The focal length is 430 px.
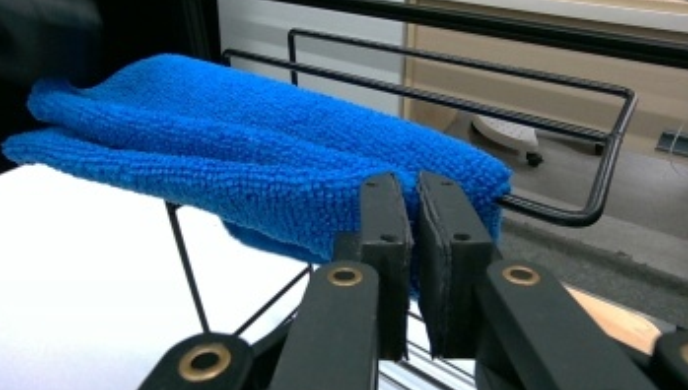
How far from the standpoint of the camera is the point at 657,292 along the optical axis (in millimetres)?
1166

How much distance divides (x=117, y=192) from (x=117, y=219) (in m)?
0.065

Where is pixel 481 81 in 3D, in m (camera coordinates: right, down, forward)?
(0.448, -0.368, 1.351)

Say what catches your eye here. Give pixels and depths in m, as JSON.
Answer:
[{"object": "cloth", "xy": [249, 152], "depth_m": 0.141}]

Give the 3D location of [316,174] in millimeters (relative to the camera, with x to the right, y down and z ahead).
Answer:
(-8, -6, 121)

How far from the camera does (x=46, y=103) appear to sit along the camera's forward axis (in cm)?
16.4

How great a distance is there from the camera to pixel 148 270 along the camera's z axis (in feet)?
1.529

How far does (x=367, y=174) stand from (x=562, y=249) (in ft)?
4.606

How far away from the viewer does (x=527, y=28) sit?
2.901 ft

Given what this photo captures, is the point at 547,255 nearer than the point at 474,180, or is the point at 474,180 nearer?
the point at 474,180

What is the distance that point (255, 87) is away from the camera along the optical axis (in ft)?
0.547

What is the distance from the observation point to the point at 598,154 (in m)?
1.768

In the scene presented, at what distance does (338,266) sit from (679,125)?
1.355 meters

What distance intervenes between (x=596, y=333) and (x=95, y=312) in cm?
46.7

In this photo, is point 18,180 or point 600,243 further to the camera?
point 600,243

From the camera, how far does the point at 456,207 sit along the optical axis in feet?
0.284

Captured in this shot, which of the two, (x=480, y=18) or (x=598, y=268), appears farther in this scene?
(x=598, y=268)

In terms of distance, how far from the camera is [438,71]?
4.670 feet
